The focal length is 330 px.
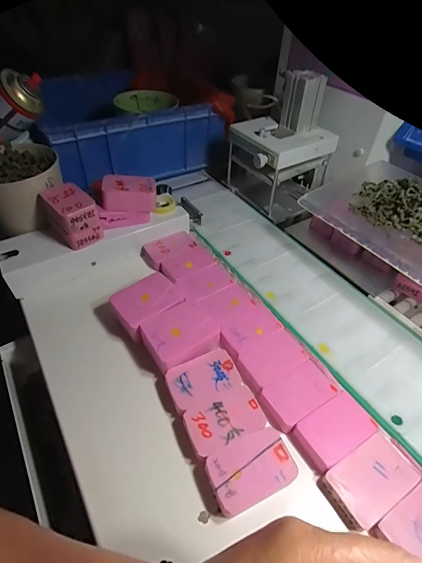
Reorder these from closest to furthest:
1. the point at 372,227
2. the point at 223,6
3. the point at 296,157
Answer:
1. the point at 372,227
2. the point at 296,157
3. the point at 223,6

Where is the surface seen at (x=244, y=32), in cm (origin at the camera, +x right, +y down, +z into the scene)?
(13.5, -99.5, 130.9)

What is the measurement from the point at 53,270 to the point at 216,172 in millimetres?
410

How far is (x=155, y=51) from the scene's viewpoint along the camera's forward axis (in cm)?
104.1

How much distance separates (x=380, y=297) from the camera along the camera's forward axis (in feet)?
1.44

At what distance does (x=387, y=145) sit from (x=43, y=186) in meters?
0.50

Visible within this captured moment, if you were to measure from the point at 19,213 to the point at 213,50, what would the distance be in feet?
3.65

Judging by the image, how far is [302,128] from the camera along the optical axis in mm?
534

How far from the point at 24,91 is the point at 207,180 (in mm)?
330

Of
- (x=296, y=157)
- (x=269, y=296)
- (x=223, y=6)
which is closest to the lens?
(x=269, y=296)

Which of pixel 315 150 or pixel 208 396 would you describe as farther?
pixel 315 150

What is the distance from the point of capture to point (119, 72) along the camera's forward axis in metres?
0.98

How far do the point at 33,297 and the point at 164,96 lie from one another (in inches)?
18.24

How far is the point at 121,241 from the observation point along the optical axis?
463 millimetres

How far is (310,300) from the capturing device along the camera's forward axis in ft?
1.37

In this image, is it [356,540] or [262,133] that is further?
[262,133]

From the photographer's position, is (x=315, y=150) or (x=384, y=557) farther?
(x=315, y=150)

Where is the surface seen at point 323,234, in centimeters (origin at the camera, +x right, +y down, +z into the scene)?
(18.1, -7.6, 52.9)

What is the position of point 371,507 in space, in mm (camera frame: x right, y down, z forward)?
(129, 181, 262)

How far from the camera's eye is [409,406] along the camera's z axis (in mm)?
326

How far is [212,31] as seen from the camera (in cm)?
116.8

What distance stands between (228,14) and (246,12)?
0.355 ft

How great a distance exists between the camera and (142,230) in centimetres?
47.4
